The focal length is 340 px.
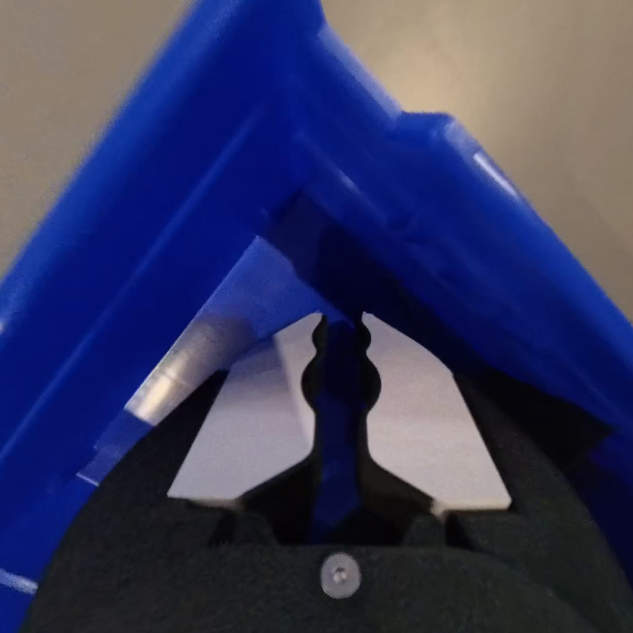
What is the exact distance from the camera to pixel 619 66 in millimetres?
147

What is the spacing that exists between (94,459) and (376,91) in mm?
206

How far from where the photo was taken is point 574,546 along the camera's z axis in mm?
50

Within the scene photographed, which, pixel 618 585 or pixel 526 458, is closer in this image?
pixel 618 585

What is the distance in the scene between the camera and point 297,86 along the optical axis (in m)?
0.08

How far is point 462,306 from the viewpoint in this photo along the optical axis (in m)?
0.12

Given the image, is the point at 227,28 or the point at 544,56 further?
the point at 544,56

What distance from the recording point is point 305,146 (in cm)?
10.6

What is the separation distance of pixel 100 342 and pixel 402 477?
0.286ft

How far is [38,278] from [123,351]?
6.3cm

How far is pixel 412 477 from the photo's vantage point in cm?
6.3

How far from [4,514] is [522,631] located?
0.566 ft

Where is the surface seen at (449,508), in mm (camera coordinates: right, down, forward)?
(25, 36, 57)

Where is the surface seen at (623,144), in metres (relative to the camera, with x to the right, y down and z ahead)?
(0.146, -0.079, 0.154)

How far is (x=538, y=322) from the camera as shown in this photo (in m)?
0.08

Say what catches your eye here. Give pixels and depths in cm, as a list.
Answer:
- blue bin [203,202]: 9.0 cm

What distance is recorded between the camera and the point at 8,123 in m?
0.15
